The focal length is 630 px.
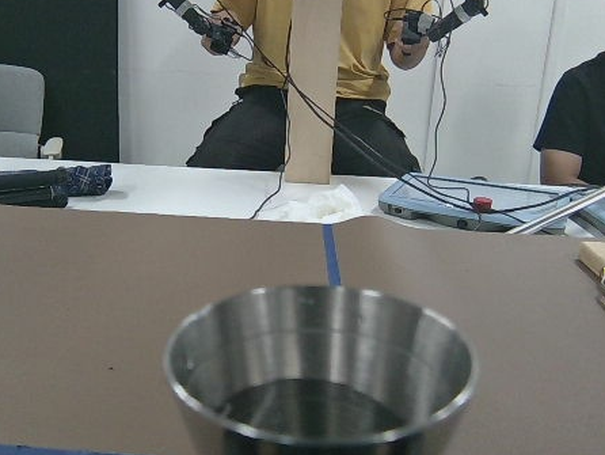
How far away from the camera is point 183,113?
8.197ft

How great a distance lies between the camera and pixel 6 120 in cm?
222.9

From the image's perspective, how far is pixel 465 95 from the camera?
2.52 m

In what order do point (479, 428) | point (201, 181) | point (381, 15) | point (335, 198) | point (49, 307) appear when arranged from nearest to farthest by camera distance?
point (479, 428) < point (49, 307) < point (335, 198) < point (201, 181) < point (381, 15)

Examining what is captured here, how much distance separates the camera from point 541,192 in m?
1.18

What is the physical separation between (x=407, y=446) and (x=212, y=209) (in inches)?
35.37

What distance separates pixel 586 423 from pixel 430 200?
74.4 centimetres

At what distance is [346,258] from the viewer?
0.59m

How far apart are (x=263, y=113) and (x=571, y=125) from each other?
0.78 meters

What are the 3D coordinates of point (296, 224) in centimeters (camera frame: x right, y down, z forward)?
(-0.7, -0.3, 67.9)

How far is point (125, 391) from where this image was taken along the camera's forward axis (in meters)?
0.36

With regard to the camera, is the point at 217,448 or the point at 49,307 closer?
the point at 217,448

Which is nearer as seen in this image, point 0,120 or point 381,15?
point 381,15

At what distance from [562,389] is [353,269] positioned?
0.21 meters

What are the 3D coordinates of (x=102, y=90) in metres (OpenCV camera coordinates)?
(-0.755, -0.518, 2.318)

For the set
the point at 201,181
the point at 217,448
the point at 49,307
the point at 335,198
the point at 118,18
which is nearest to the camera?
the point at 217,448

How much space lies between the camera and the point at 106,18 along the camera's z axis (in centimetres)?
225.0

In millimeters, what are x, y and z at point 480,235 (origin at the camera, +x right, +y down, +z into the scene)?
(187, 8, 680)

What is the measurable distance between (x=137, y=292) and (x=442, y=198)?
27.73 inches

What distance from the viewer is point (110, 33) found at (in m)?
2.27

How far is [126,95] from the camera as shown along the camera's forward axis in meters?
2.46

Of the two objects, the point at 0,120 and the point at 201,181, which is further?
the point at 0,120

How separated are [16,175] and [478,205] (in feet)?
2.42
